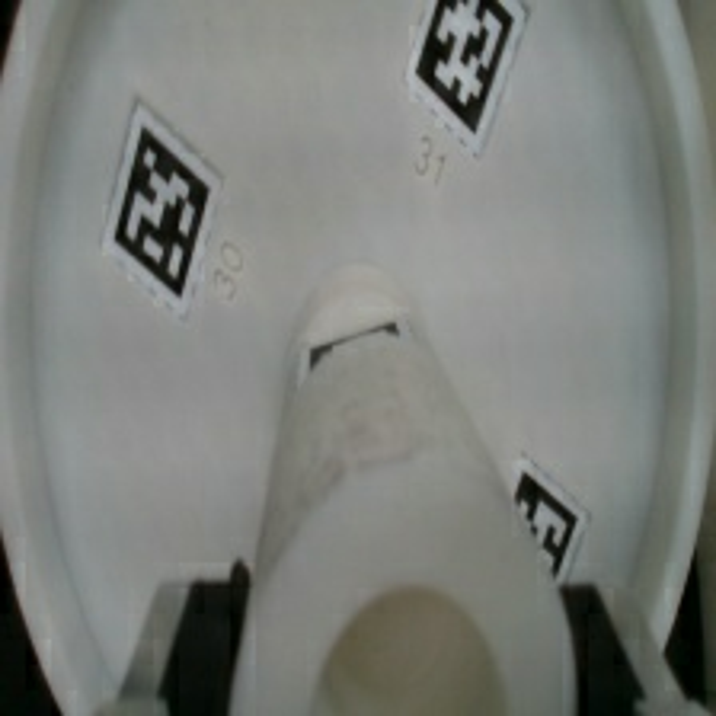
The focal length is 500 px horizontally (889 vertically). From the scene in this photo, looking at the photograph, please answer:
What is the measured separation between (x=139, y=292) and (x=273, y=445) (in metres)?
0.047

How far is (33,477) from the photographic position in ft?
0.488

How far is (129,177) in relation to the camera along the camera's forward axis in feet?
0.471

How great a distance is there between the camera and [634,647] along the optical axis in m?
0.082

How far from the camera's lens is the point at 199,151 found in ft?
0.472

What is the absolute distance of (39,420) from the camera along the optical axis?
0.491ft

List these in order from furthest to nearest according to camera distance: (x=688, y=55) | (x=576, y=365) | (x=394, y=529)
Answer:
(x=576, y=365) > (x=688, y=55) > (x=394, y=529)

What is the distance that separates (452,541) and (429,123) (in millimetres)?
95

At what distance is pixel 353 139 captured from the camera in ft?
0.479

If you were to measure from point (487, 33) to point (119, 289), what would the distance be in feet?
0.373

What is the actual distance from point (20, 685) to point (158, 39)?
125mm

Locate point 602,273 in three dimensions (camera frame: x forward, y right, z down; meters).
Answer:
(0.155, 0.073, -0.014)

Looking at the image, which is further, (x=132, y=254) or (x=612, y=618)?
(x=132, y=254)

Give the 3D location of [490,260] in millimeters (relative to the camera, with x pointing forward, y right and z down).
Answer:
(153, 39, -16)

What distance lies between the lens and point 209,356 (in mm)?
152

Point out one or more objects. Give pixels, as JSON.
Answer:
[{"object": "leg", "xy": [369, 481]}]

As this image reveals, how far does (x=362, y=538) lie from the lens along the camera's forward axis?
67 mm

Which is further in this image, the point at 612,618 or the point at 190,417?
the point at 190,417
